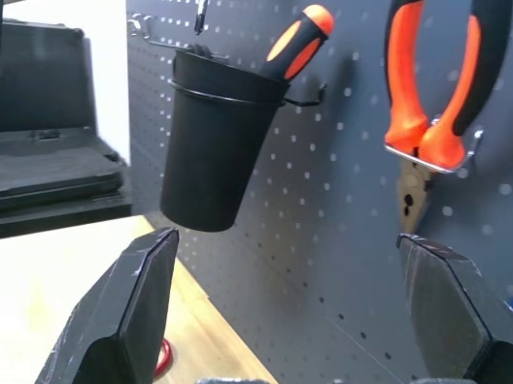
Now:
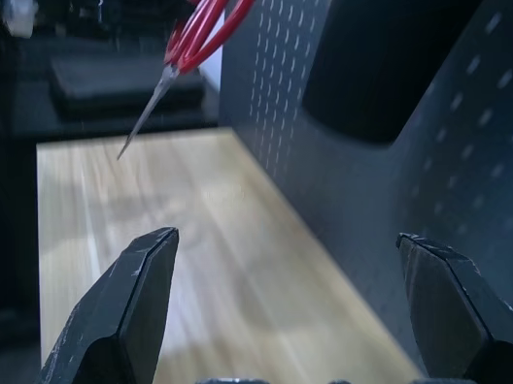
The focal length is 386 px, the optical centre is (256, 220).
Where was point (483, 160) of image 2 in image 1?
[310, 233]
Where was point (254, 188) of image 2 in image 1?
hidden
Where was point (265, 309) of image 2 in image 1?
[169, 376]
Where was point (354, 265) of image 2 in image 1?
[247, 325]
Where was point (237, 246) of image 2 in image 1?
hidden
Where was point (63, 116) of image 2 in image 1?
out of view
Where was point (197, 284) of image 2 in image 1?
hidden
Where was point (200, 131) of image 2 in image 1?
[119, 215]
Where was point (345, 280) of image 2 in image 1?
[242, 340]
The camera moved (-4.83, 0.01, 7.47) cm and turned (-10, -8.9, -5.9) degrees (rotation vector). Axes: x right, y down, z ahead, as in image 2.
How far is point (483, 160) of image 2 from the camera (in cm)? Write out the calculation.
In image 1: (310, 233)
Lens distortion: small
With the camera's turn undone = (310, 233) rotated by (10, 8.9, 5.9) degrees = (376, 173)
Shift in x = 376 - 483 = -107 px
Pixels from centre = 376 - 256 = 120 px
Depth = (focal length * move right - pixels from centre * move ahead) / shift = (386 * (-4.83) - 120 * 7.47) / (-107) = (-1864.38 - 896.4) / (-107) = -2760.78 / (-107) = 25.8 cm
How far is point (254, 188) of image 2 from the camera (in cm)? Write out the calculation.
In image 1: hidden, so can't triangulate
Depth by eye: about 51.7 cm
